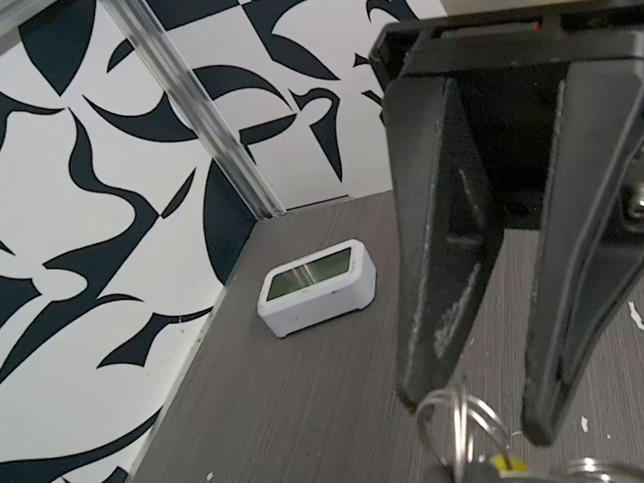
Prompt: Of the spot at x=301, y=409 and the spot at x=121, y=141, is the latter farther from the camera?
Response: yes

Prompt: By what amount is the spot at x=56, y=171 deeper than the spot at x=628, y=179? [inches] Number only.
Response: 23.3

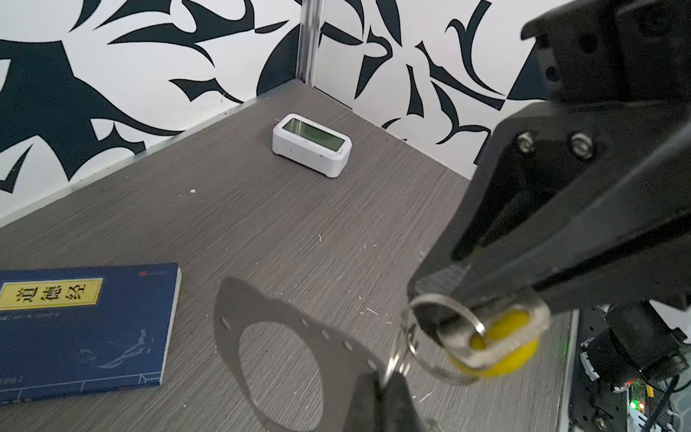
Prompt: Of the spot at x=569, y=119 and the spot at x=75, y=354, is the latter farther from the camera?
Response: yes

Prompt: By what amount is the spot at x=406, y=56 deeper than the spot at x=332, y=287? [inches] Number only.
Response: 9.1

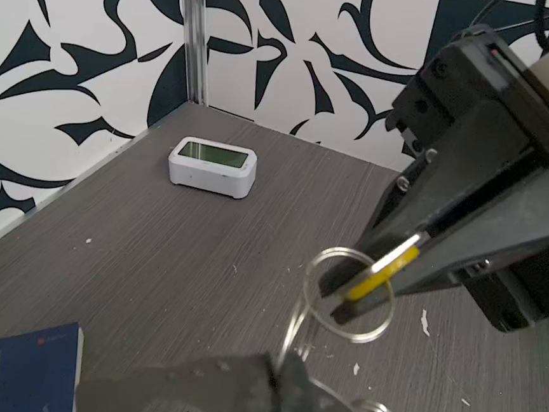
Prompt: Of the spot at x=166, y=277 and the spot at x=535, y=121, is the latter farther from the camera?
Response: no

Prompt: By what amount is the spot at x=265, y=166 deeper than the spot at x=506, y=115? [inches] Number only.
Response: 24.6

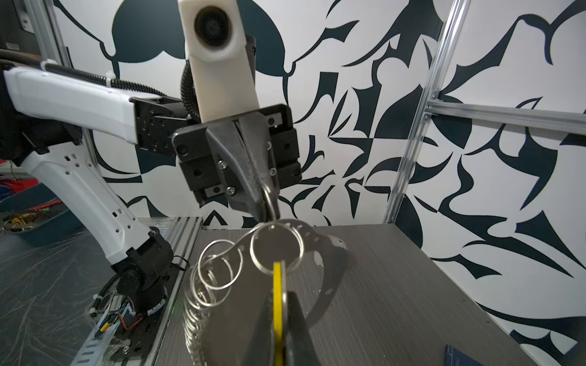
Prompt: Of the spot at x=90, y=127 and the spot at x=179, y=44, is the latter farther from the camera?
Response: yes

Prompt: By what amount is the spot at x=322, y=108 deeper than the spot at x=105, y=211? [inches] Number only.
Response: 11.8

